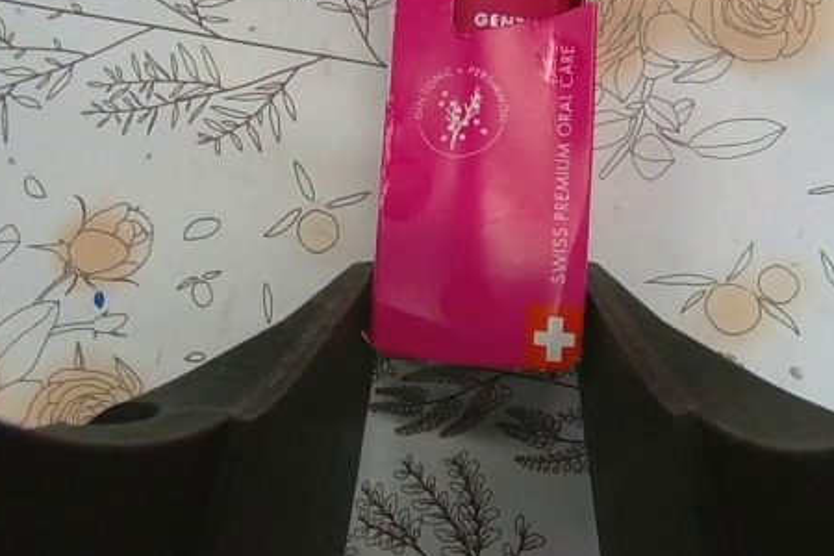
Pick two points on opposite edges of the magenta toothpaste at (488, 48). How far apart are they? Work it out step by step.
Actual size ~ 3.3 cm
Edge pixels: (394, 42), (593, 55)
Apparent size = sqrt((593 - 394)**2 + (55 - 42)**2) = 199 px
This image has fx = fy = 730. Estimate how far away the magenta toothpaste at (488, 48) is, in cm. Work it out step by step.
Distance from the camera = focal length * actual size / apparent size = 730 * 3.3 / 199 = 12.1 cm
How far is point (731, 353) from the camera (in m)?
0.150
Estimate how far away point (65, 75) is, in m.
0.163
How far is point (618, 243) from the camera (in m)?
0.154
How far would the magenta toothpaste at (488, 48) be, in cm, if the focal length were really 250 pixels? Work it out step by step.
Distance from the camera = focal length * actual size / apparent size = 250 * 3.3 / 199 = 4.1 cm
